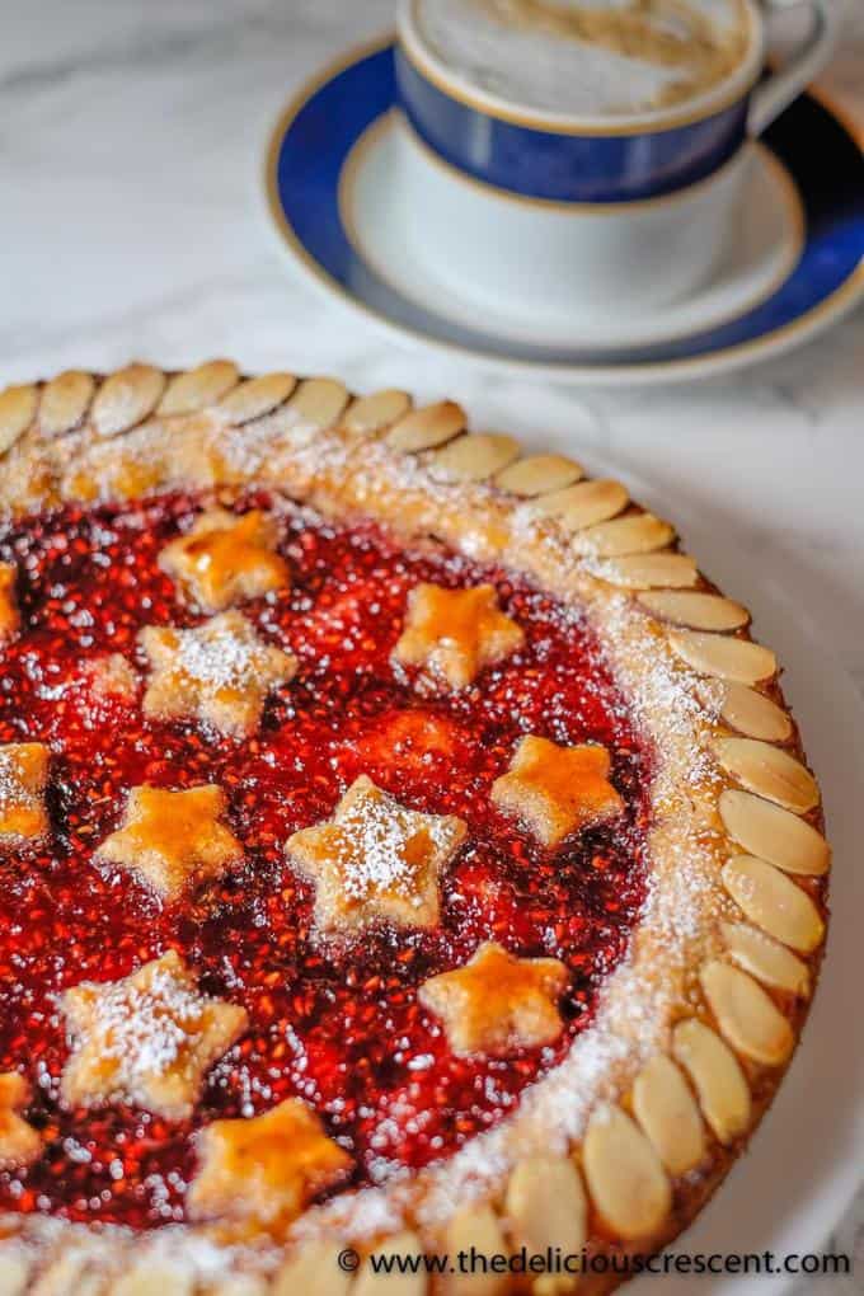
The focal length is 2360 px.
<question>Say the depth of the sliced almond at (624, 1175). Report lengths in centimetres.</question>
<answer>The depth is 39.1 centimetres.</answer>
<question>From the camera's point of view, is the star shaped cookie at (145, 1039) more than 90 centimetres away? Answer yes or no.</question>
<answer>No</answer>
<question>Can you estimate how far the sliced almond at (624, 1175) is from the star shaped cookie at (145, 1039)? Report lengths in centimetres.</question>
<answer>Roughly 8.5 centimetres in a straight line.</answer>
